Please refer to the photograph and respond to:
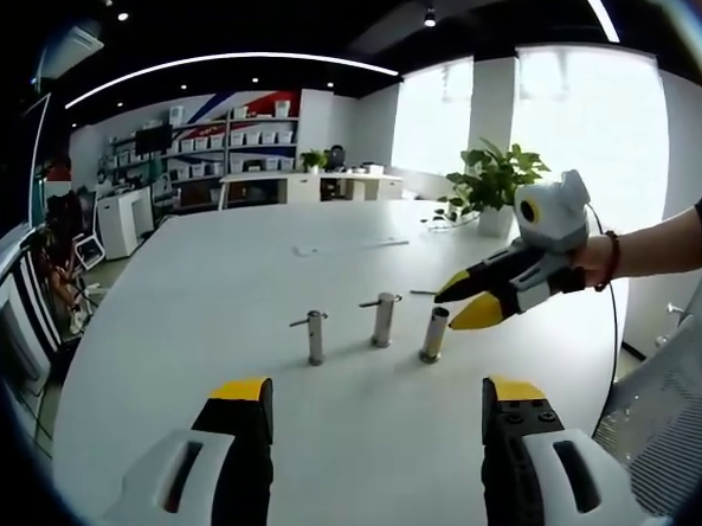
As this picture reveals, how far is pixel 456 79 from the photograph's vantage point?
106.12 inches

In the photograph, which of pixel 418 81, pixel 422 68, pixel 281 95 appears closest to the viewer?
pixel 422 68

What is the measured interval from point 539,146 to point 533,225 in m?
2.709

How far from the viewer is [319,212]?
944 millimetres

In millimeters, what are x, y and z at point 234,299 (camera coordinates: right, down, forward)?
(-185, 55, 365)

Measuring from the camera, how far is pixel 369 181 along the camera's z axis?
3447mm

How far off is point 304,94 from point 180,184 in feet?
10.462

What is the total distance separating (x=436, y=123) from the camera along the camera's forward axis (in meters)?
3.250

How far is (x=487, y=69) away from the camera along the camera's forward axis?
82.46 inches

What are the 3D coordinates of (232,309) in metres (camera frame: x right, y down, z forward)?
(-0.177, 0.067, 0.338)

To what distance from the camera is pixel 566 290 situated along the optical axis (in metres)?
0.203

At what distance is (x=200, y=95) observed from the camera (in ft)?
12.322

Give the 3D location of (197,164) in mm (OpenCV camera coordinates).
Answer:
(-3156, -2003, 4101)

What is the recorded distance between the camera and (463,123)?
2800 millimetres

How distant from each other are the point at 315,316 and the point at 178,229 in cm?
75.5

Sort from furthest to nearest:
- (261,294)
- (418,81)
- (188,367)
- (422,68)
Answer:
1. (418,81)
2. (422,68)
3. (261,294)
4. (188,367)

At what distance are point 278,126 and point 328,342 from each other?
17.551ft

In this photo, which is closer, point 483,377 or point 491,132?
point 483,377

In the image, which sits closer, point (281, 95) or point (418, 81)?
point (418, 81)

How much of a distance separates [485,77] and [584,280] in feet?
11.082

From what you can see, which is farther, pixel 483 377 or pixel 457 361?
pixel 457 361

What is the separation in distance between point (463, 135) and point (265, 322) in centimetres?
350.7

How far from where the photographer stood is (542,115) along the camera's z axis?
1710 millimetres
